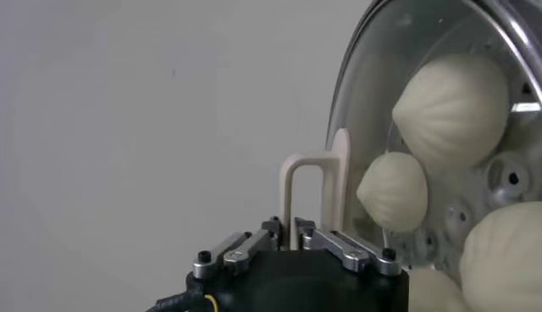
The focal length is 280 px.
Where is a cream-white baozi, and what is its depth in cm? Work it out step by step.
Location: (392, 190)
Edge pixels: (364, 175), (426, 206)
Size in pixels = sqrt((426 - 364)**2 + (206 - 175)**2) = 69 px
Actual size ~ 6.2 cm
Distance from the camera = focal length * actual size / size in pixels = 280 * 6.2 / 69 = 25.2 cm
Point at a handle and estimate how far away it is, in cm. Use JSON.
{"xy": [332, 159], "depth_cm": 22.8}
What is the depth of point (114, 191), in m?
0.517
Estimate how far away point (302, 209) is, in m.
0.513
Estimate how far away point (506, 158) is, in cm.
16.7
